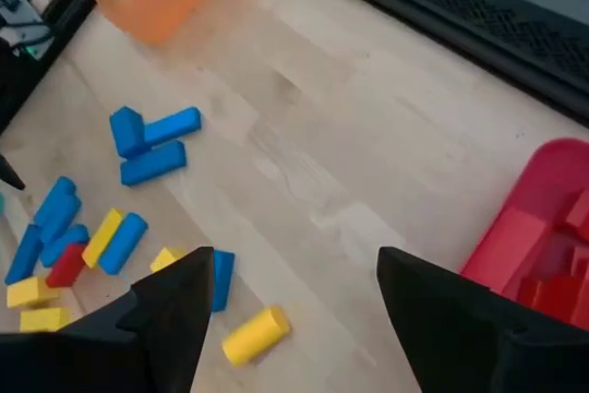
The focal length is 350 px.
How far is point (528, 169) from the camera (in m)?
0.231
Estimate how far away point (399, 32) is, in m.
0.351
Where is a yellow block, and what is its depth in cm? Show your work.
Location: (264, 329)
Edge pixels: (226, 355), (285, 316)
Apparent size = sqrt((285 - 226)^2 + (355 - 316)^2) = 71 px
Real size ≈ 6.6 cm
Depth = focal length * real size / apparent size = 350 * 6.6 / 71 = 32.5 cm
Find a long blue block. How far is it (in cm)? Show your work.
Location: (29, 247)
Edge pixels: (16, 282), (38, 227)
Apparent size = sqrt((38 - 16)^2 + (282 - 227)^2) = 59 px
Real size ≈ 7.9 cm
Depth = focal length * real size / apparent size = 350 * 7.9 / 59 = 46.9 cm
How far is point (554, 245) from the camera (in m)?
0.260
